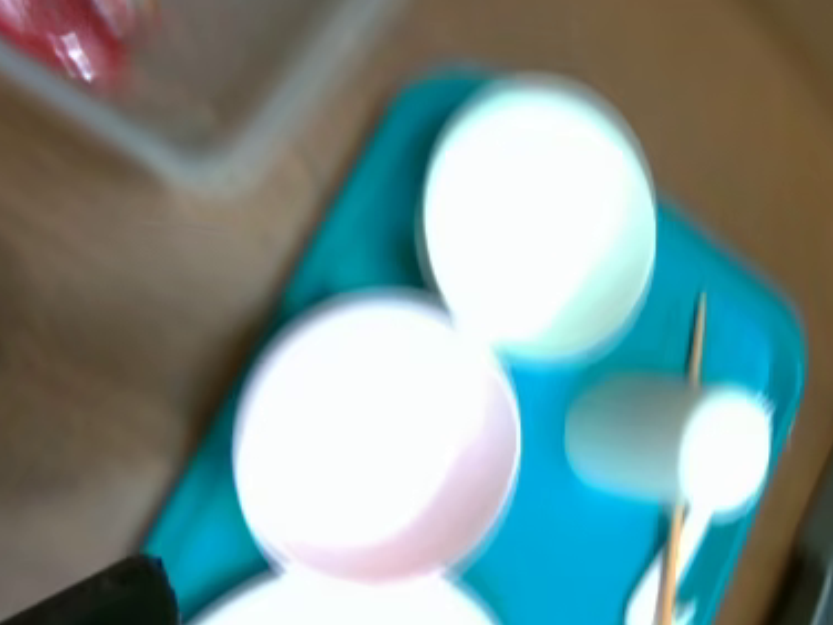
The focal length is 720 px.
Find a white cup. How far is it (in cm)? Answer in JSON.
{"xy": [665, 439], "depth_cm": 32.7}
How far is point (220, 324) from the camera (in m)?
0.31
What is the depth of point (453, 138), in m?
0.30
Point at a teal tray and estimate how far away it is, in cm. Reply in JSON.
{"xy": [557, 568], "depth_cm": 38.7}
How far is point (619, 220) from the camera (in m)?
0.36
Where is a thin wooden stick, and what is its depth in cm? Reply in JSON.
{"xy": [701, 318], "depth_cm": 42.5}
